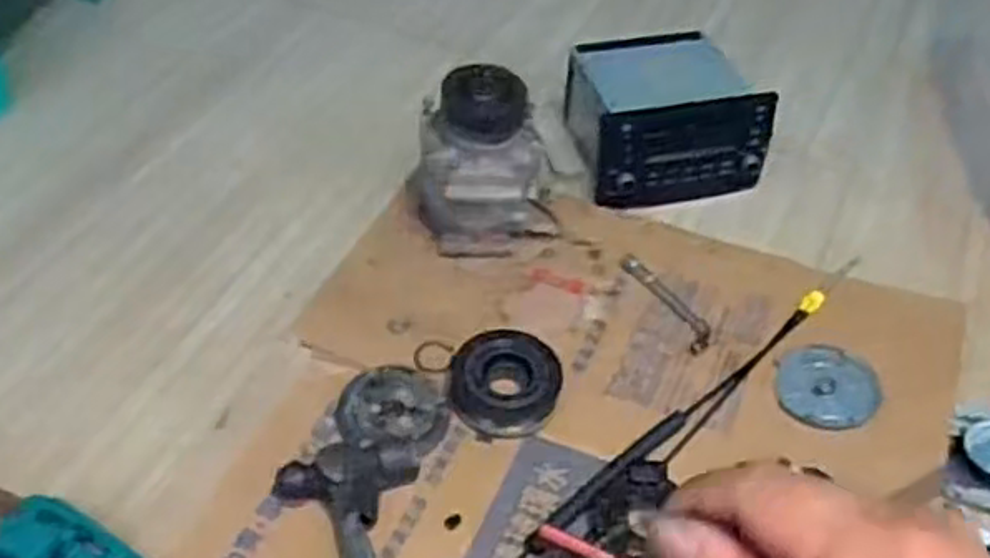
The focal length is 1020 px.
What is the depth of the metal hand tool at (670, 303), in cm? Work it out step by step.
Edge pixels: (628, 253), (707, 347)
True span parallel to the image plane ≈ 12.8 cm
Span in the image = √((707 − 628)² + (347 − 253)²) = 123 px
Distance = focal length × true span ÷ span in the image = 1020 × 12.8 ÷ 123 = 106.1 cm
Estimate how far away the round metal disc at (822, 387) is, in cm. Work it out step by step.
Edge pixels: (774, 389), (882, 389)
True span parallel to the image plane ≈ 10.4 cm
Span in the image = 882 − 774 = 108 px
Distance = focal length × true span ÷ span in the image = 1020 × 10.4 ÷ 108 = 98.2 cm
